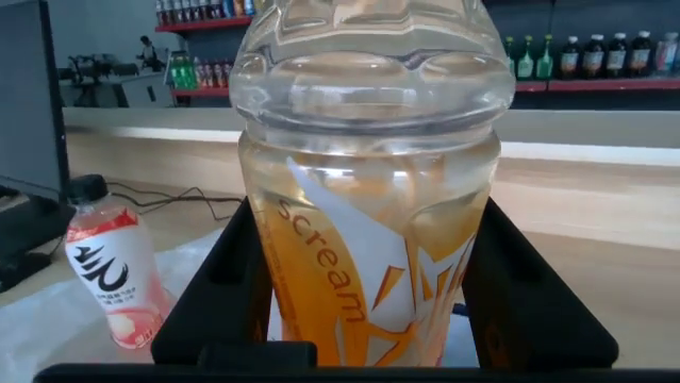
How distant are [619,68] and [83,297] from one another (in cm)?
185.8

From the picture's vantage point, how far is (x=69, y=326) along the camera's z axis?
34.6 cm

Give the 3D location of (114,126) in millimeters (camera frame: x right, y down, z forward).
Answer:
(-433, -125, 658)

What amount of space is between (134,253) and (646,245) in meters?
0.574

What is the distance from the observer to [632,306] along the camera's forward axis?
1.153ft

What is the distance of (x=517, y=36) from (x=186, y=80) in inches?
68.35

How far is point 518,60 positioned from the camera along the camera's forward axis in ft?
5.121

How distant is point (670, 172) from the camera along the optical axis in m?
0.382

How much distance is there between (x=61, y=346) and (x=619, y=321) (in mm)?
558

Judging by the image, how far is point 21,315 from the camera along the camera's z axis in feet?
1.026

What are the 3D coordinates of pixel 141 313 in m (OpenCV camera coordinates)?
(-0.183, 0.113, 0.316)

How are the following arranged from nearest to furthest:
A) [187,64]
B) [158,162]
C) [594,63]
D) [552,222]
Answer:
[552,222], [158,162], [594,63], [187,64]

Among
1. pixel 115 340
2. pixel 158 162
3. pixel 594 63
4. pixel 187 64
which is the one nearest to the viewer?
pixel 115 340

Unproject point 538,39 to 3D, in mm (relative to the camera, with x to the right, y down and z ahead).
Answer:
(910, -694, 1576)

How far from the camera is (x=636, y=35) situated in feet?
4.801

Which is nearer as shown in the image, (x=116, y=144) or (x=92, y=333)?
(x=92, y=333)

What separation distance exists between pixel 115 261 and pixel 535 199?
1.565ft

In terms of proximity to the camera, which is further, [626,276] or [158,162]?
[158,162]

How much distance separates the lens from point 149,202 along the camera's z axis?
0.675m

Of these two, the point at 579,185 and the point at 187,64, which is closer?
the point at 579,185

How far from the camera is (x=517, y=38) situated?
1633 millimetres

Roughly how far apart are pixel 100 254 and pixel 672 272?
0.578 m

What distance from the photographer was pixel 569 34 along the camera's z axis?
1.555 m
